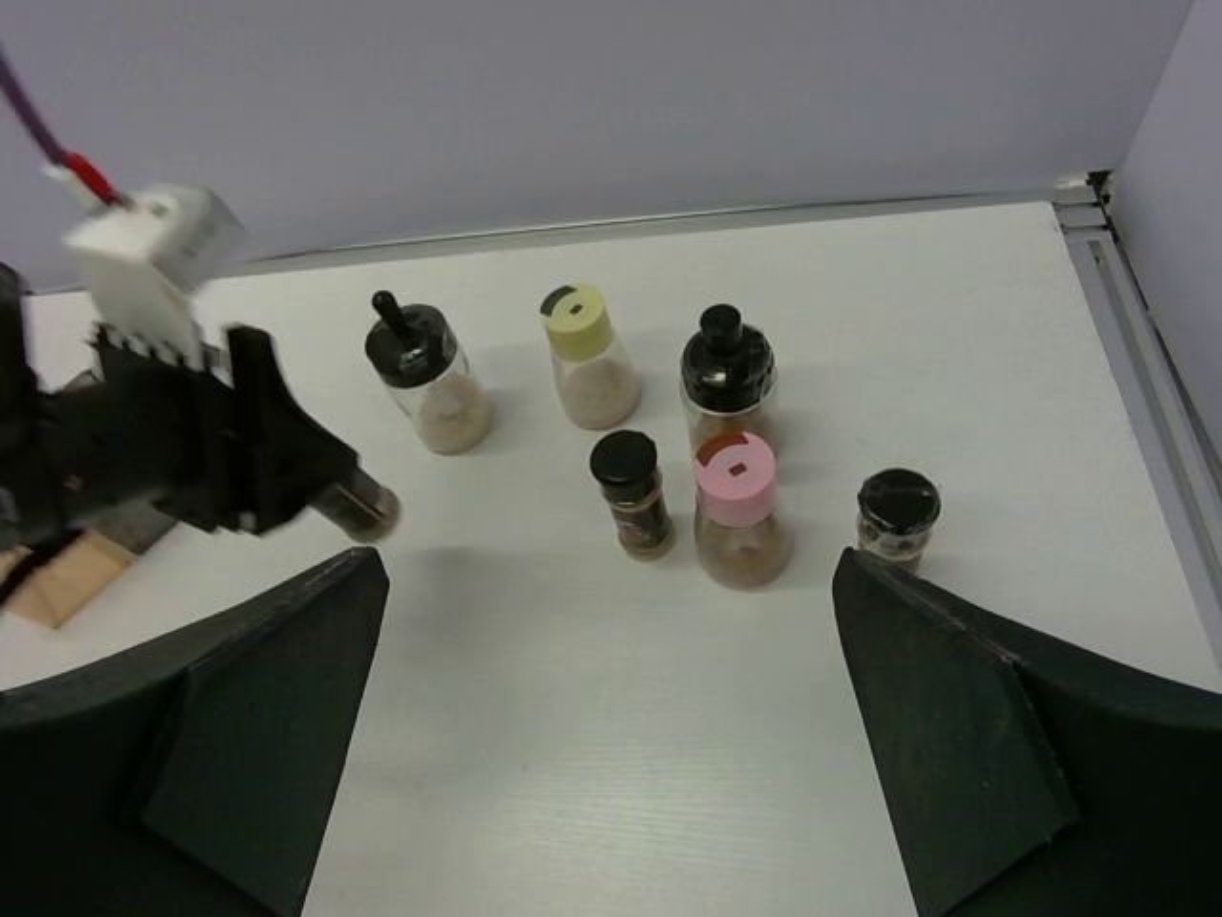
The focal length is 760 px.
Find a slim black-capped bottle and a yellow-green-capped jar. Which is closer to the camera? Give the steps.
Slim black-capped bottle: pixel (631, 491), depth ≈ 44.5 cm
Yellow-green-capped jar: pixel (583, 354), depth ≈ 52.5 cm
Depths: 44.5 < 52.5
Closer to the camera: slim black-capped bottle
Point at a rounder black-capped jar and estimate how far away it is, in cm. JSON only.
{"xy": [726, 373], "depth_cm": 45.9}
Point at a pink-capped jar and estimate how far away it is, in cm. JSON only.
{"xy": [739, 507], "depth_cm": 42.0}
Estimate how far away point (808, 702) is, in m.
0.45
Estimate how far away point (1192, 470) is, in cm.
49.8
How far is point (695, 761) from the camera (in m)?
0.44
